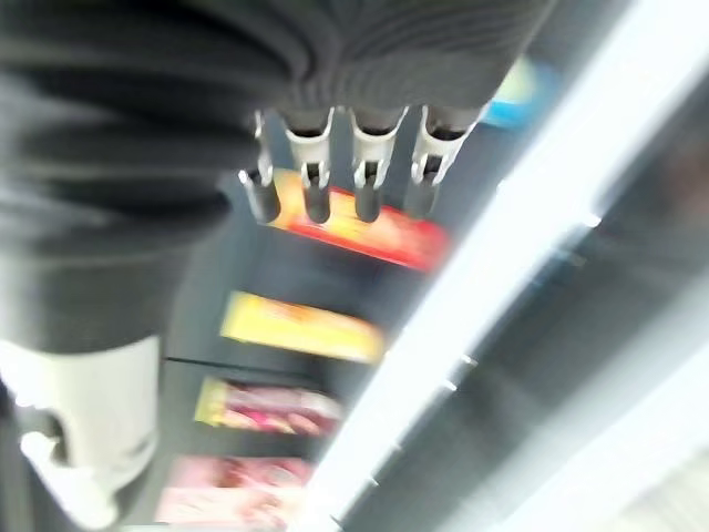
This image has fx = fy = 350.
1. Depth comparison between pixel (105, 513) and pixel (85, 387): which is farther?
Of pixel (105, 513) and pixel (85, 387), the one farther from the camera is pixel (105, 513).
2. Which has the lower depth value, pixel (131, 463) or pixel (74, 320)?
Pixel (131, 463) and pixel (74, 320) differ in depth, and the closer of them is pixel (74, 320).
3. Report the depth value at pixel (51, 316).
The camera's distance to pixel (51, 316) comes out to 6.2 centimetres.
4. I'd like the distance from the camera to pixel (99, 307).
The z-distance from the camera to pixel (99, 307) is 6.4 centimetres.
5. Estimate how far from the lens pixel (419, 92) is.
As far as I can tell, pixel (419, 92) is 6.8 centimetres from the camera.
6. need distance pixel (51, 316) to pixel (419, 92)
The segment joining pixel (51, 316) and pixel (419, 92) has a length of 7.9 centimetres.
